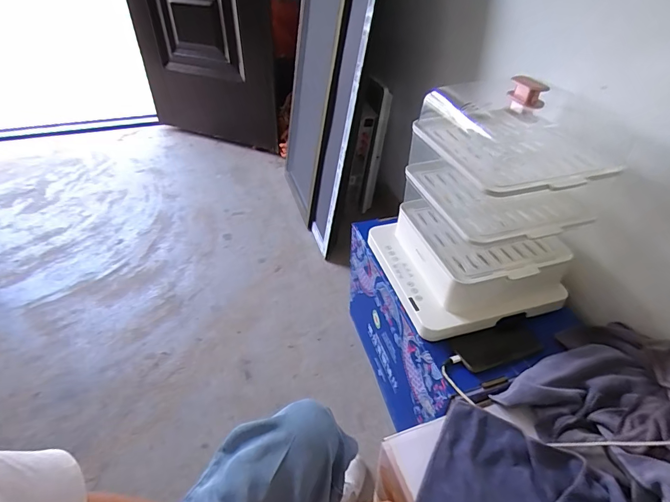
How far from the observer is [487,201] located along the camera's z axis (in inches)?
26.74

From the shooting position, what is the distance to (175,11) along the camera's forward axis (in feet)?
6.546

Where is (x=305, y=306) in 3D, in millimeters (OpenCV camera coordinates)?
(-96, 181, 1258)

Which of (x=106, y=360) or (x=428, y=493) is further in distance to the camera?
(x=106, y=360)

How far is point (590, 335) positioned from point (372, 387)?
530mm

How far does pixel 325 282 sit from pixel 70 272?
93.3 centimetres

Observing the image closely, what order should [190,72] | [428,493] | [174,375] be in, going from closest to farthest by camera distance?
[428,493] → [174,375] → [190,72]

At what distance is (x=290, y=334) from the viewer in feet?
3.844

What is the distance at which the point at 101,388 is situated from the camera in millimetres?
1050

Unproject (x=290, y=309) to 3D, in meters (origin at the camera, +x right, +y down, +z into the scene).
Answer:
(-0.144, 0.191, 1.251)

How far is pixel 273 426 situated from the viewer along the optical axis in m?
0.491

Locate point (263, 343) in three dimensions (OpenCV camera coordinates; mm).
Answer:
(-214, 275, 1153)

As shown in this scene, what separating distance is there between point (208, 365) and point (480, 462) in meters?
0.796

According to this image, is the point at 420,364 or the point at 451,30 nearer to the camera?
the point at 420,364

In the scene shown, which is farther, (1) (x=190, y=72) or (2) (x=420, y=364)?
(1) (x=190, y=72)

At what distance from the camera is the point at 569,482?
0.501 meters

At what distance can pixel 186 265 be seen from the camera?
1.405m

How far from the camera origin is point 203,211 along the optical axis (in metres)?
1.684

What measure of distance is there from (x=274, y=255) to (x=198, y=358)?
18.92 inches

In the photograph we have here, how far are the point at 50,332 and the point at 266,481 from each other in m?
1.095

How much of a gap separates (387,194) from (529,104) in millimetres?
1052

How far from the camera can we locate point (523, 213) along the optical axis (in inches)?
27.41

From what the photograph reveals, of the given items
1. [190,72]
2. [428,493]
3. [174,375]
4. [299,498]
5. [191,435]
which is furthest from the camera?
[190,72]
